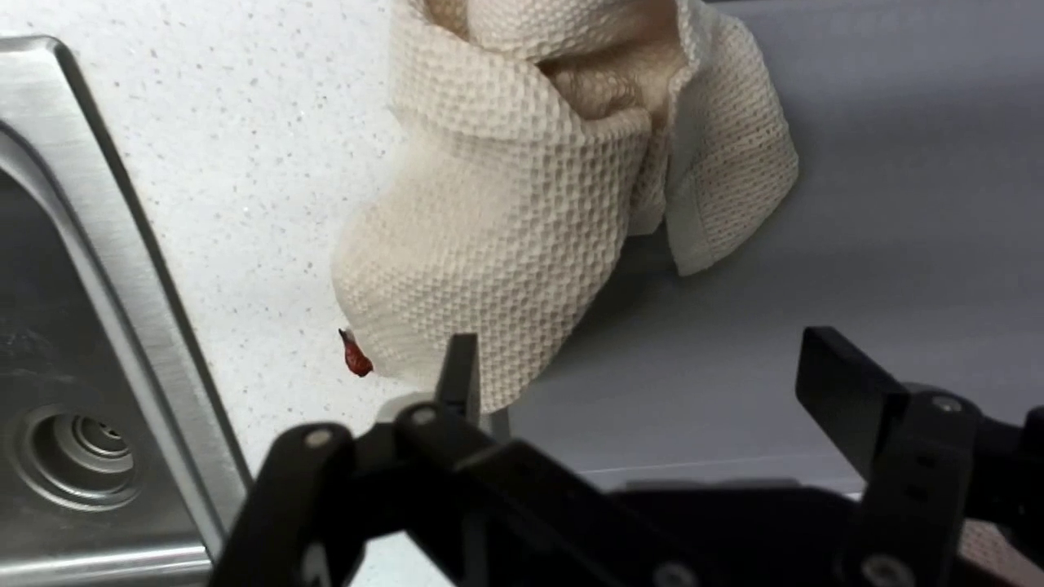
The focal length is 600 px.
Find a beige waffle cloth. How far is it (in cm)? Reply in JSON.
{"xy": [498, 213], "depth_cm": 20.1}
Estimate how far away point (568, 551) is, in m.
0.076
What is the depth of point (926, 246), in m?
0.319
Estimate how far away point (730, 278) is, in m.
0.323
